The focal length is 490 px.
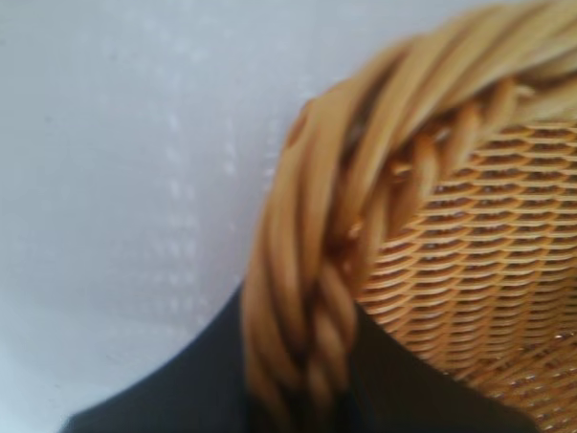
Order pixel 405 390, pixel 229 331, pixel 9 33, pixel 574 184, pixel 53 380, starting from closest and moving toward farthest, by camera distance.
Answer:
pixel 405 390
pixel 229 331
pixel 9 33
pixel 574 184
pixel 53 380

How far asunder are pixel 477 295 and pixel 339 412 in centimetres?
10.6

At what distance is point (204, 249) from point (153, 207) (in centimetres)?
2.4

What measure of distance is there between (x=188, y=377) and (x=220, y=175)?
10.0 cm

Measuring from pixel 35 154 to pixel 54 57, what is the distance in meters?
0.03

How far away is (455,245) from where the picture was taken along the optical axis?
0.15 meters

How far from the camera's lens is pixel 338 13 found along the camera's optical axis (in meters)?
0.15

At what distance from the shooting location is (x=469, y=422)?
2.21 inches

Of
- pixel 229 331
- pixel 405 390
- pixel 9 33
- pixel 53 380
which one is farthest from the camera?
pixel 53 380

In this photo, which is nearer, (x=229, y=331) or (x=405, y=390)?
(x=405, y=390)

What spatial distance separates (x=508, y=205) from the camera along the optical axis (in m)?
0.15

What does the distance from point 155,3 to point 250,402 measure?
0.11m

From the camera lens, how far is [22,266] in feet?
0.52

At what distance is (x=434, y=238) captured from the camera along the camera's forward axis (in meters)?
0.15

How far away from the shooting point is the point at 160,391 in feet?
0.22

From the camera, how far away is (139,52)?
14.1cm

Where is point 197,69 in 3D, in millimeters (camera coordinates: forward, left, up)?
(148, 27, 44)

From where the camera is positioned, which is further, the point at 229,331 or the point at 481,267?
the point at 481,267

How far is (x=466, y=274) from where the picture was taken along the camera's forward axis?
0.16 metres

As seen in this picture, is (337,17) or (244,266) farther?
(244,266)

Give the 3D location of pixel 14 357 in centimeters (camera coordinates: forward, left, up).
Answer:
(17.1, 9.2, -4.8)

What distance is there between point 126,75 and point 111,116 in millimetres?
13

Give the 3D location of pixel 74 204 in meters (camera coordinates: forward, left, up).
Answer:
(0.155, 0.066, 0.004)
